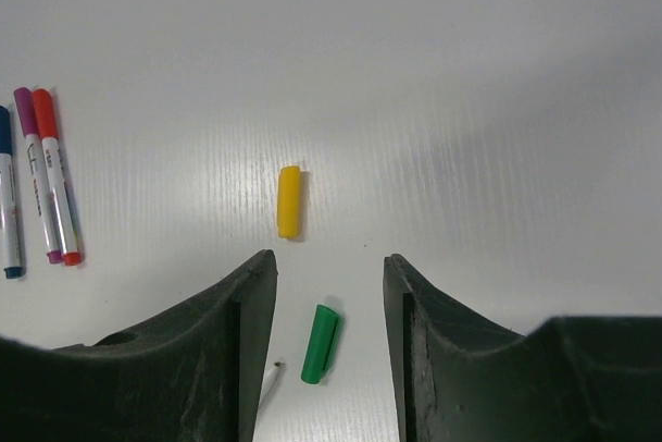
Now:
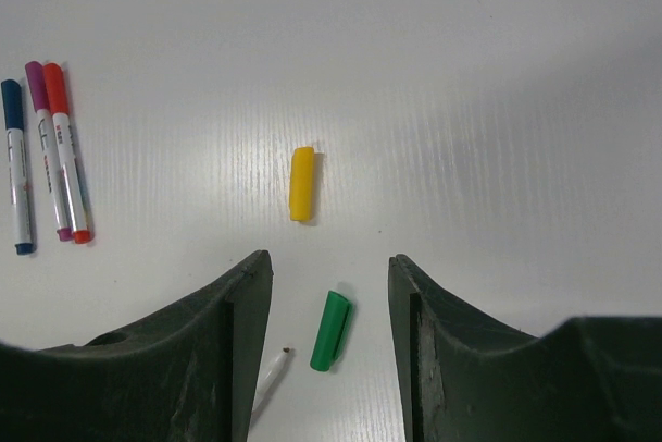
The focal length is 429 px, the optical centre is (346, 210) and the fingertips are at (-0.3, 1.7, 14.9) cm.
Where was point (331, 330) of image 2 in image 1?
[320, 343]
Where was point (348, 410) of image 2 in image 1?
[339, 421]
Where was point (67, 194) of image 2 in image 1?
[57, 217]
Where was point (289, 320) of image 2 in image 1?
[280, 334]
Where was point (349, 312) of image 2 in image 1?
[337, 326]
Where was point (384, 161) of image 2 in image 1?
[367, 178]
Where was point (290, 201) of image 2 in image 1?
[278, 219]
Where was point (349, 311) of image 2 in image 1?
[338, 324]
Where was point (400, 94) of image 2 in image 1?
[381, 113]
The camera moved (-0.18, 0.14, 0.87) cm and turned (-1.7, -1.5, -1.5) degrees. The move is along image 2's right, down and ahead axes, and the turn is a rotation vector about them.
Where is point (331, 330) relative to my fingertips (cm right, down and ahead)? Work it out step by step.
Match in image 1: (320, 343)
Lens distortion: small
Without the rotation = (320, 343) rotated by (1.7, 1.5, 1.5) degrees = (328, 328)
Parallax in x = 328 - 331 = -3 px, too small to triangulate
Depth ≈ 22.3 cm
Right of the camera = (x - centre x) · depth / focal length = (331 - 346) · 22.3 / 429 = -0.8 cm
Down from the camera = (y - centre y) · depth / focal length = (330 - 210) · 22.3 / 429 = 6.2 cm
From the fingertips = (right, down, depth) - fingertips = (-0.8, 6.2, 22.3) - (-0.3, 1.7, 14.9) = (-0.5, 4.5, 7.4) cm
Between the fingers? no
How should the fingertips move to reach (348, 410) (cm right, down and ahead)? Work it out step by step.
Match in image 1: (339, 421)
Lens distortion: small
Without the rotation = (339, 421) rotated by (1.7, 1.5, 1.5) degrees = (345, 405)
Parallax in y = 405 - 410 = -5 px, too small to triangulate
Depth ≈ 22.4 cm
Right of the camera = (x - centre x) · depth / focal length = (348 - 346) · 22.4 / 429 = 0.1 cm
Down from the camera = (y - centre y) · depth / focal length = (410 - 210) · 22.4 / 429 = 10.4 cm
From the fingertips = (right, down, depth) - fingertips = (0.1, 10.4, 22.4) - (-0.3, 1.7, 14.9) = (0.4, 8.7, 7.5) cm
Between the fingers? no
